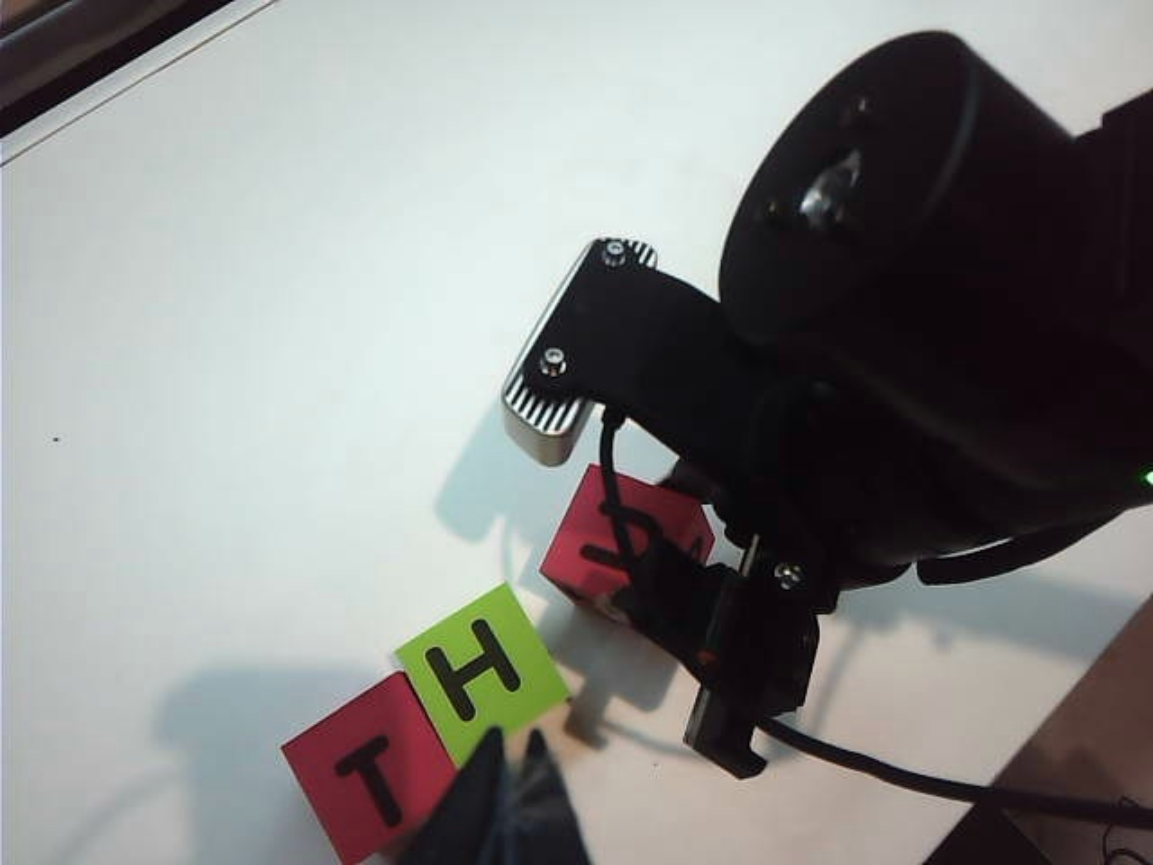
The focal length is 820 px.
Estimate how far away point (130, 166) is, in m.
0.44
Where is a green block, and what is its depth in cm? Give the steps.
Position in the image: (481, 671)
Edge pixels: (425, 707), (540, 639)
Size in the image = √((540 - 425)² + (707 - 639)²) = 134 px
Physical size ≈ 5.0 cm
Distance = focal length × physical size / size in the image = 820 × 5.0 / 134 = 30.6 cm
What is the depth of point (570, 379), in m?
0.23
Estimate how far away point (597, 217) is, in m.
0.44
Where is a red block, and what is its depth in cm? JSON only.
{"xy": [373, 770], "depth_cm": 30.6}
